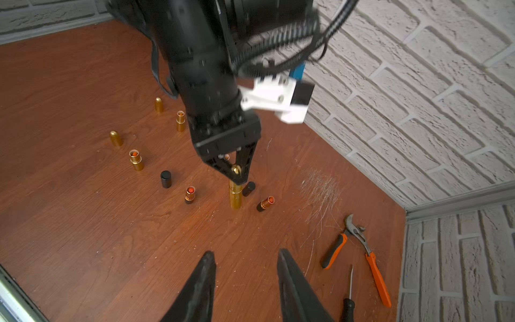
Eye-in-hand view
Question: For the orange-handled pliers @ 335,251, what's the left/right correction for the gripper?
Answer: Right by 20.8 cm

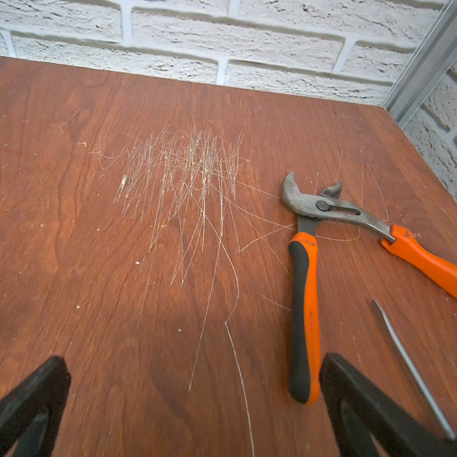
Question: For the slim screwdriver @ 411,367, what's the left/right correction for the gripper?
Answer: Right by 13.4 cm

